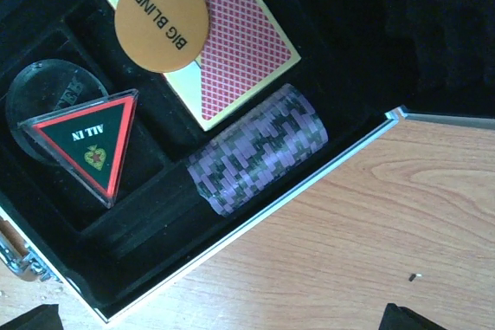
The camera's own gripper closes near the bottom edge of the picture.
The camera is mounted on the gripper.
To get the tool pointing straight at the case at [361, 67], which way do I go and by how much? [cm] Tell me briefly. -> Adjust 6.7cm right and 6.0cm up.
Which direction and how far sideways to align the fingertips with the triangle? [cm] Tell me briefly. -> 7.9cm left, more or less.
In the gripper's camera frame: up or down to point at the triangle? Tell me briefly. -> Should be up.
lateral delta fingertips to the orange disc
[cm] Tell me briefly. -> My estimate is 3.3cm left.
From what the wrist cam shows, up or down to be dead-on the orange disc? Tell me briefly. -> The answer is up.
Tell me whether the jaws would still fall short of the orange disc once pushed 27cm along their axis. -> No
